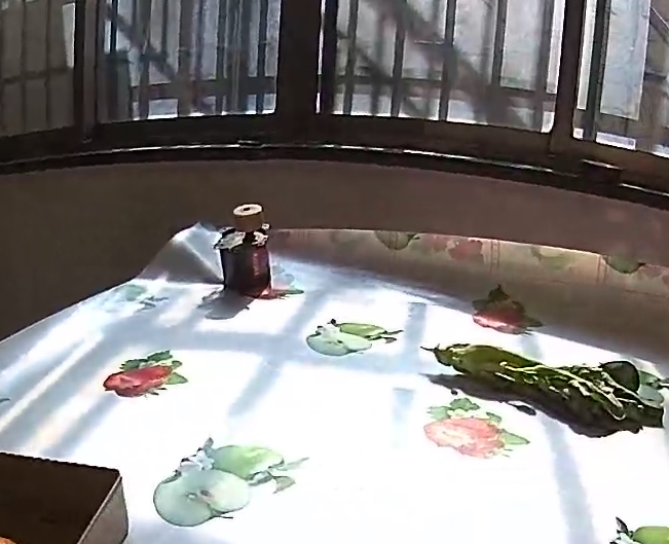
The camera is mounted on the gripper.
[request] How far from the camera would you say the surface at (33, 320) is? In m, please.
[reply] 1.727 metres
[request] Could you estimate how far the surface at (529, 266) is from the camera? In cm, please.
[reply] 68.7 centimetres
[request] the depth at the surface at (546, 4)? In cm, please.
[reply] 130.9 centimetres
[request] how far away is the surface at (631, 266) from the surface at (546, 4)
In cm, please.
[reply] 91.9 centimetres
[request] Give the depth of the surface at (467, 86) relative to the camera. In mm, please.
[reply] 1421 millimetres
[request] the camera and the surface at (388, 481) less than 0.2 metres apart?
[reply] no
